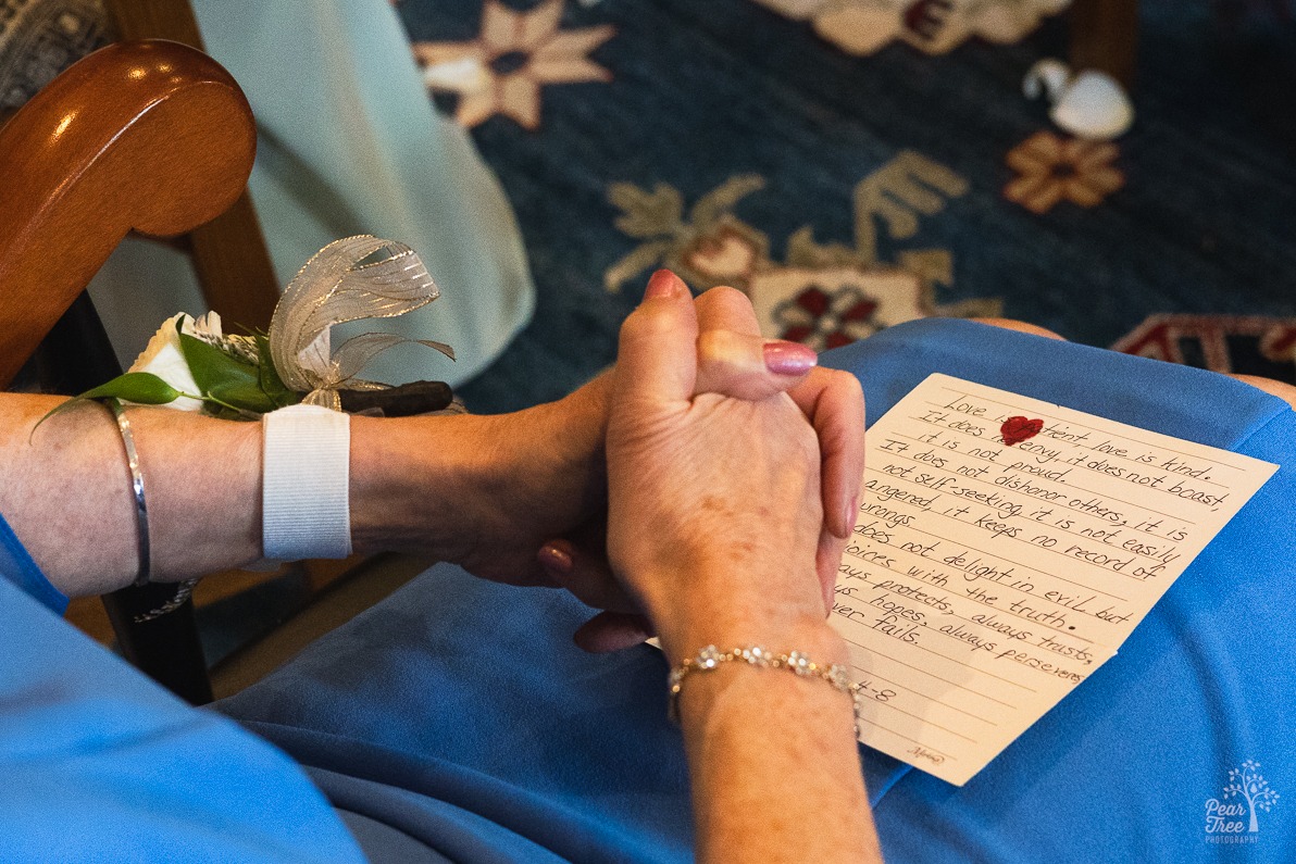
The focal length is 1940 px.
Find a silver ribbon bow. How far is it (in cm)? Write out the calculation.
Position in the image: (343, 302)
Endpoints: (285, 384), (407, 247)
Size in the image = √((407 - 285)² + (384 - 247)²) = 183 px
Actual size ≈ 6.3 cm
Distance from the camera = focal length · actual size / size in the image = 1940 · 6.3 / 183 = 66.8 cm
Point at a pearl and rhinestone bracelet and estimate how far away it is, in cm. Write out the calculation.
Position in the image: (763, 662)
Endpoints: (672, 670), (858, 684)
Size in the image = √((858 - 672)² + (684 - 670)²) = 187 px
Actual size ≈ 5.4 cm
Distance from the camera = focal length · actual size / size in the image = 1940 · 5.4 / 187 = 56.0 cm
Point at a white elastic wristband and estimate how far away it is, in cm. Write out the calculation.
Position in the image: (306, 484)
Endpoints: (304, 558), (306, 405)
Size in the image = √((306 - 304)² + (558 - 405)²) = 153 px
Actual size ≈ 5.0 cm
Distance from the camera = focal length · actual size / size in the image = 1940 · 5.0 / 153 = 63.4 cm
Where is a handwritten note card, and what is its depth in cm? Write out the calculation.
Position in the image: (1011, 561)
Endpoints: (863, 693), (1155, 433)
Size in the image = √((1155 - 863)² + (693 - 433)²) = 391 px
Actual size ≈ 12.8 cm
Distance from the camera = focal length · actual size / size in the image = 1940 · 12.8 / 391 = 63.5 cm
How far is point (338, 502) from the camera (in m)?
0.650
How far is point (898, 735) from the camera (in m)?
0.593
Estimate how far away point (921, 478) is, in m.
0.672
